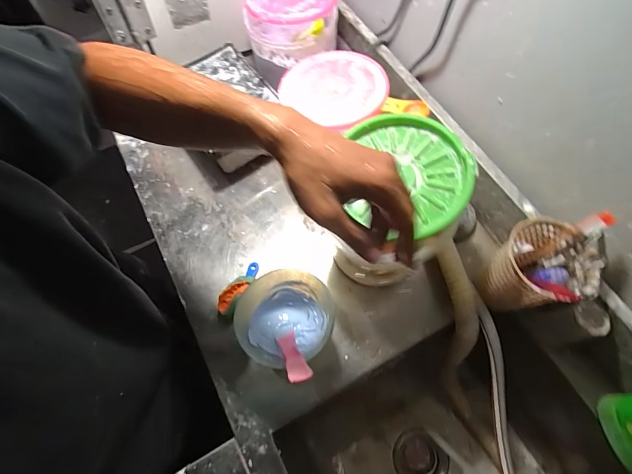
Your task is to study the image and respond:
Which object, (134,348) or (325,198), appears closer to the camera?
(325,198)

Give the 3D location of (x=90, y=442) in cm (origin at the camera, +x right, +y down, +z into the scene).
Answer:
(-18.6, 17.0, 28.5)

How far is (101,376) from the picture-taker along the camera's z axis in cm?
31.0

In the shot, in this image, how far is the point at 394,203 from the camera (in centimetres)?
26.8

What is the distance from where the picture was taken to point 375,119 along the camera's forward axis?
0.452 m

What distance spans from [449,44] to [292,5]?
26.3cm

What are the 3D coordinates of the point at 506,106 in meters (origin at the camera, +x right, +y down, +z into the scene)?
(0.262, -0.179, 0.473)

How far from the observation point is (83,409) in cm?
28.1

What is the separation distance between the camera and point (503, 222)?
0.534 m

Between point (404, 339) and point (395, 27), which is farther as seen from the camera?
point (395, 27)

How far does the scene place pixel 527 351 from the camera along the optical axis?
31.31 inches

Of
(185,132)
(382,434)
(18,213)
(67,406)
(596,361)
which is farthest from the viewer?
(382,434)

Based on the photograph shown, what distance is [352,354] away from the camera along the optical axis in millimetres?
511

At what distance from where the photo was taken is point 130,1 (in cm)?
51.7

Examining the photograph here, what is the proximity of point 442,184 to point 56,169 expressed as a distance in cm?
38.6

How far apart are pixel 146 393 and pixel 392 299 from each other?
14.00 inches

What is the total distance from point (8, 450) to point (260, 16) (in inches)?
24.52

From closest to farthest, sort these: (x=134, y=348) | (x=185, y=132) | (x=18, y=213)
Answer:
(x=18, y=213)
(x=185, y=132)
(x=134, y=348)

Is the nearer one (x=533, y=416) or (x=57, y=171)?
(x=57, y=171)

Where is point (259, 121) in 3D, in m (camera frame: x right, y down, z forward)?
(-0.044, -0.091, 0.272)

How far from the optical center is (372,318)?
53.6 cm

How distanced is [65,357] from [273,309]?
0.919ft

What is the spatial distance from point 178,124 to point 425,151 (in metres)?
0.291
